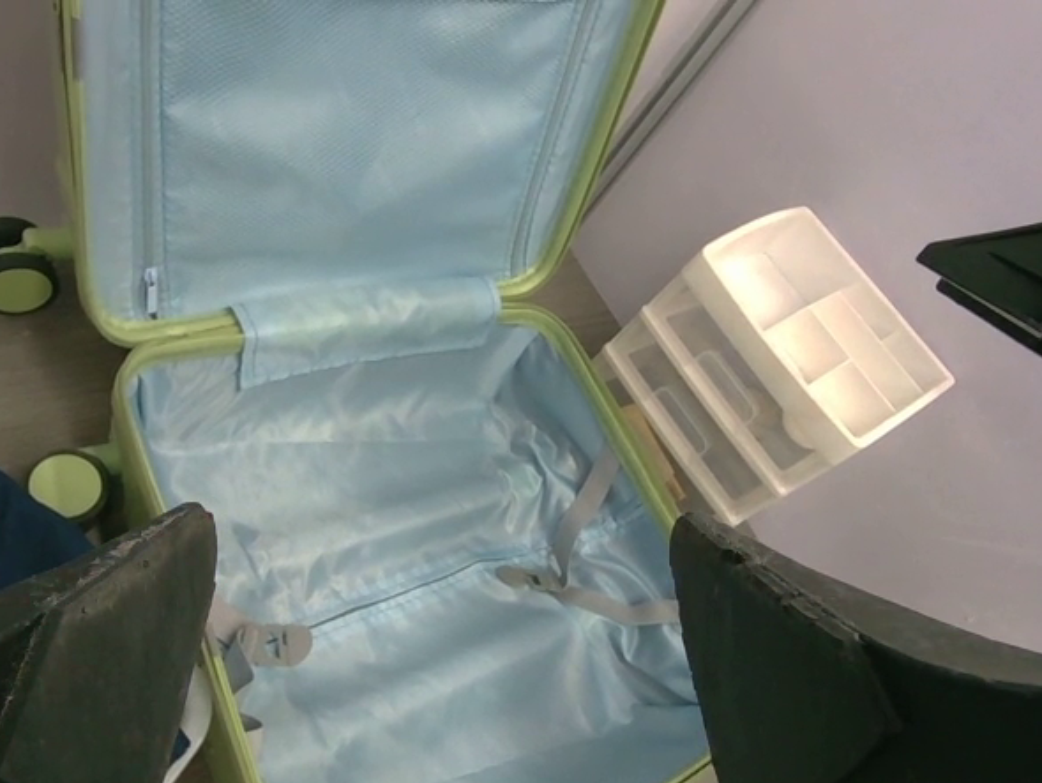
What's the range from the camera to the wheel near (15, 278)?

~534 mm

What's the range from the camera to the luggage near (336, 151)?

~550 mm

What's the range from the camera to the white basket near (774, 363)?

~692 mm

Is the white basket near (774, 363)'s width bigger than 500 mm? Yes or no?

no

